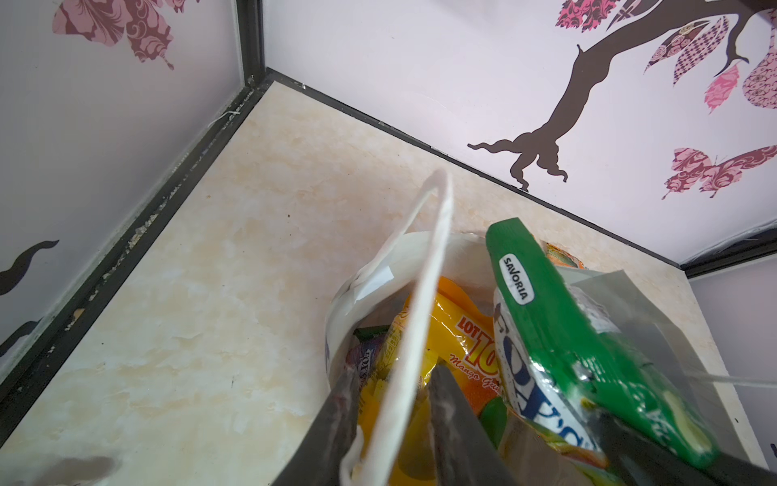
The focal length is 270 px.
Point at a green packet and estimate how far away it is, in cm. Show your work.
Pixel: (570, 363)
Edges: (522, 416), (617, 329)
Apparent span = √((617 − 522)² + (416 − 329)²) = 129 px
Actual span ≈ 5.8 cm
Depth = focal length × actual span ÷ apparent span = 270 × 5.8 ÷ 129 = 12.1 cm
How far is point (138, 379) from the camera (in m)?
0.270
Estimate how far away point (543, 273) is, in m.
0.131
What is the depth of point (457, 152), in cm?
62.2
